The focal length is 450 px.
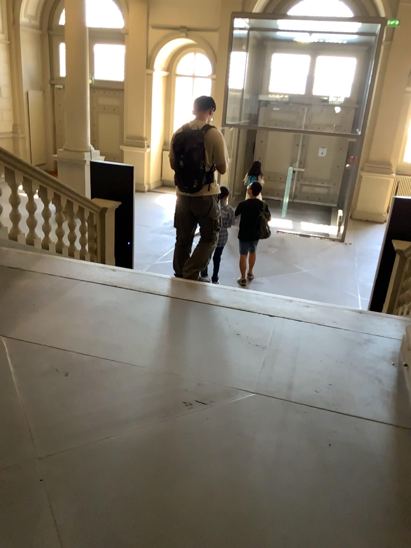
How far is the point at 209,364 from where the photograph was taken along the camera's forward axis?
278 cm

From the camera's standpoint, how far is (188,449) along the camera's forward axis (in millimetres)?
2068

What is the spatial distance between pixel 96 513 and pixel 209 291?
224 centimetres

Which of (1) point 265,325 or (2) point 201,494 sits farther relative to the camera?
(1) point 265,325

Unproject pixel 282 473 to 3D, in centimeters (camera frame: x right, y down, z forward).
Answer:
(34, 89, 198)

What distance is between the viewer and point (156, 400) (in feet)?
7.87

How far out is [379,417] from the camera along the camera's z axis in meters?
2.37

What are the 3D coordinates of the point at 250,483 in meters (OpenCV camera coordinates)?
(0.19, 0.91, 1.91)

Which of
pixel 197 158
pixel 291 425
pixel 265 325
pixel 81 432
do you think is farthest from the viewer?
pixel 197 158

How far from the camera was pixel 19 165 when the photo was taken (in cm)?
468

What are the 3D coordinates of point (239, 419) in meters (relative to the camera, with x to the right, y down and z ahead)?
(0.18, 0.77, 2.30)

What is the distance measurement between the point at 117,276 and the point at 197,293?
711 millimetres

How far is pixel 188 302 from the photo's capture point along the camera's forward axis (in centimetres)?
359

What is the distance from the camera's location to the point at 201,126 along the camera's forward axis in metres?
3.81

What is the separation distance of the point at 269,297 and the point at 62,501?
7.68 feet

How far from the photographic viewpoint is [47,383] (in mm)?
2445

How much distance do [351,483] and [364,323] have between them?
1.66 m

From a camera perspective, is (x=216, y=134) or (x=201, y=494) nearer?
(x=201, y=494)

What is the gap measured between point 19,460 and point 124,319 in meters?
1.39

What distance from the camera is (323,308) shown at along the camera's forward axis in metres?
3.60

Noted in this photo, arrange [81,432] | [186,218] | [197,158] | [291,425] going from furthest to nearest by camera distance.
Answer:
[186,218]
[197,158]
[291,425]
[81,432]

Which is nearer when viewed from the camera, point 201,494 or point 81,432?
point 201,494

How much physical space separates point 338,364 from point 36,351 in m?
1.86
